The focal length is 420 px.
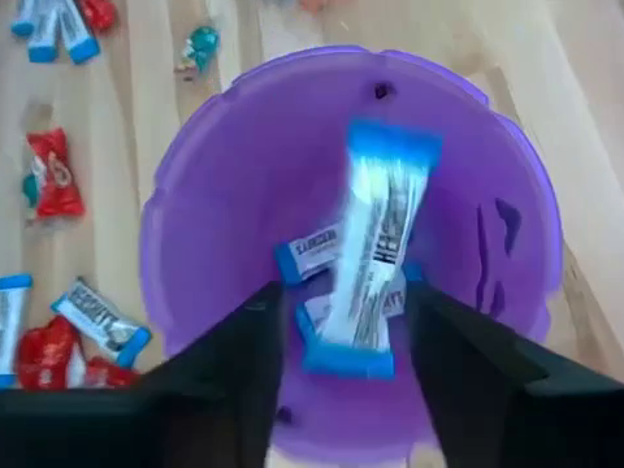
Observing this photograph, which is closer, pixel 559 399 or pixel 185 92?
pixel 559 399

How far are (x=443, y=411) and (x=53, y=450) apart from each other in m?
0.072

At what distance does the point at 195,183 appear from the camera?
21.9 centimetres

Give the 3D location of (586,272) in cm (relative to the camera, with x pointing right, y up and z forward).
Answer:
(17.5, -2.4, 26.5)

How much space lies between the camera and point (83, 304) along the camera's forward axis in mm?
339

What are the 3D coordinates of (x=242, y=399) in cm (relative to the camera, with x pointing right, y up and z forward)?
(-1.0, -2.4, 6.1)

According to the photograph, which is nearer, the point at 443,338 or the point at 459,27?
the point at 443,338

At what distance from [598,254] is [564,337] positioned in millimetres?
58

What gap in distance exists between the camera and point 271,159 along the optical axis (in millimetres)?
253

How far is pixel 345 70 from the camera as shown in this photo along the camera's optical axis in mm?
200

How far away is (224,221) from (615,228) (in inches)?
9.72

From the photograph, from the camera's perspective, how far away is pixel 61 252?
0.370 m

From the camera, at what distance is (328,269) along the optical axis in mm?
287

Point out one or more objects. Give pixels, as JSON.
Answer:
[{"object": "blue-and-white bar", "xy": [372, 247]}]

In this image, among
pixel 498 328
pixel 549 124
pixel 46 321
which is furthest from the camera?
pixel 46 321

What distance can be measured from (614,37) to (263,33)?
271mm

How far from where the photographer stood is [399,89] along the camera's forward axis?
20.0 cm

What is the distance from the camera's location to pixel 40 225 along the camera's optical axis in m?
0.383
